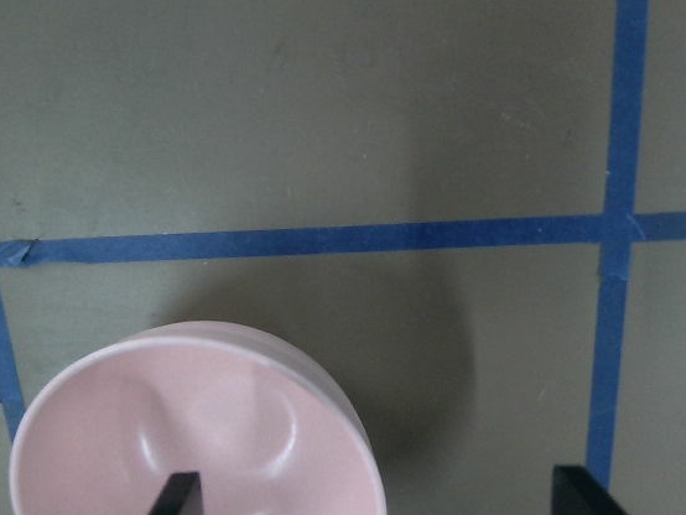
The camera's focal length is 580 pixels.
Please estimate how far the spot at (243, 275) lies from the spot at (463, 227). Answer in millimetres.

About 81 millimetres.

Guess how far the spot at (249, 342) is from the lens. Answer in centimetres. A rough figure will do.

About 18 centimetres.

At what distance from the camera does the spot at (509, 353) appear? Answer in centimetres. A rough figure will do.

About 21 centimetres.

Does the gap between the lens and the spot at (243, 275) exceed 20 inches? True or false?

False.

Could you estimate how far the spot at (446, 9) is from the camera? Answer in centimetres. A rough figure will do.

About 19 centimetres.

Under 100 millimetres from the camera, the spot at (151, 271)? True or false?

False.

